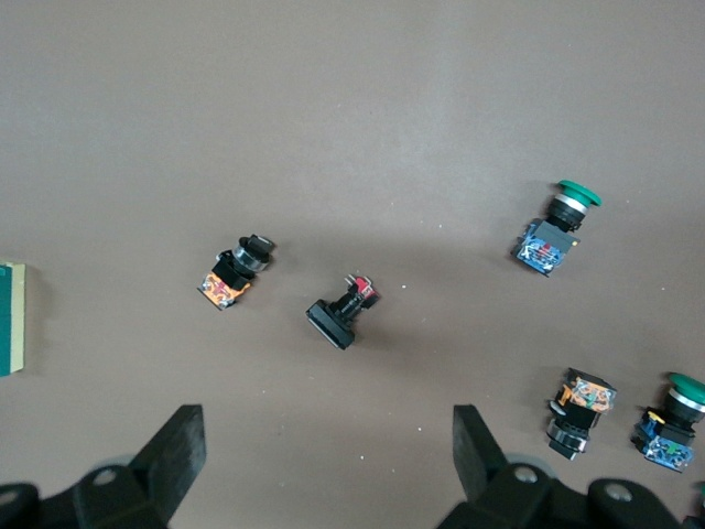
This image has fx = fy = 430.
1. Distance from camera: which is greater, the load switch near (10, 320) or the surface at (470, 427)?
the load switch near (10, 320)
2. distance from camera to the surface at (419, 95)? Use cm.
38.2 centimeters
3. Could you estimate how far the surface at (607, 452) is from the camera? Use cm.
40.3 centimeters
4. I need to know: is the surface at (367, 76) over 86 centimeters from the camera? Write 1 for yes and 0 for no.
0
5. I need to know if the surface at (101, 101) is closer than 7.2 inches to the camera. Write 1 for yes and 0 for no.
0
